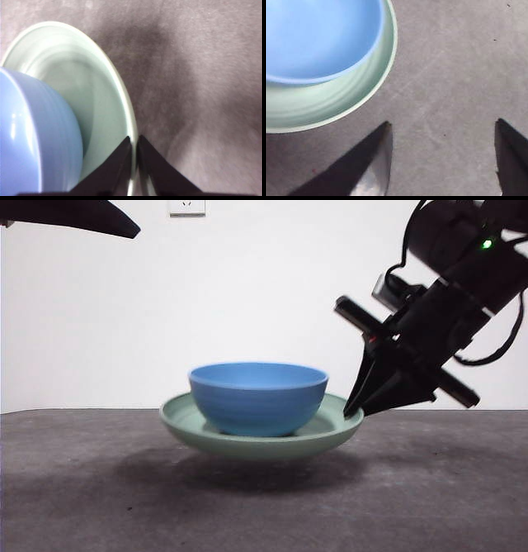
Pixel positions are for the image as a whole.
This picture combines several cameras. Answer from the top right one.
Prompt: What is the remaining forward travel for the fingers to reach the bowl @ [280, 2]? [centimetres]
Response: ~18 centimetres.

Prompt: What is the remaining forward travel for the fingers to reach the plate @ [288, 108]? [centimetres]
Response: ~12 centimetres.

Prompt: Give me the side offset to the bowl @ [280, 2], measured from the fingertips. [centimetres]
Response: Left: 14 centimetres.

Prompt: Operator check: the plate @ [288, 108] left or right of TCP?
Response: Left.

